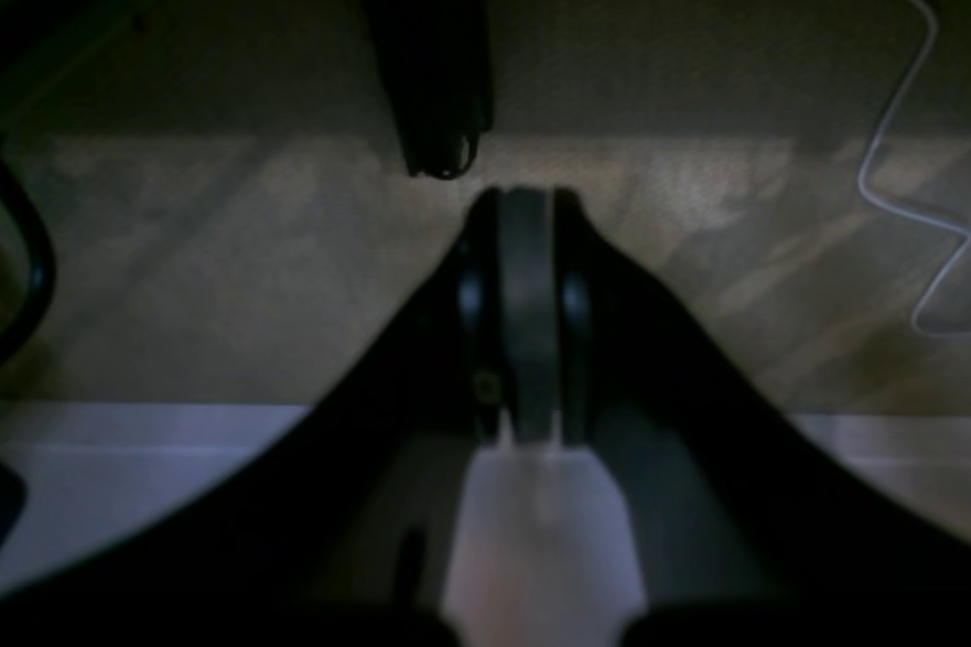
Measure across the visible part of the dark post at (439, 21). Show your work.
Actual size: about 10.9 cm
Edge pixels: (372, 37), (483, 11)
Size in the image = sqrt((483 - 372)^2 + (37 - 11)^2) = 114 px
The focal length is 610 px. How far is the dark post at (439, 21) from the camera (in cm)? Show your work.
Depth = focal length * actual size / size in the image = 610 * 10.9 / 114 = 58.3 cm
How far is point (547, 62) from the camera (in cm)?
63.5
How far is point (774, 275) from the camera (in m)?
0.871
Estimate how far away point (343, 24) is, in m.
0.628
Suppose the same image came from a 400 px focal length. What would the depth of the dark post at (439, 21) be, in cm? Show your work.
Depth = focal length * actual size / size in the image = 400 * 10.9 / 114 = 38.2 cm
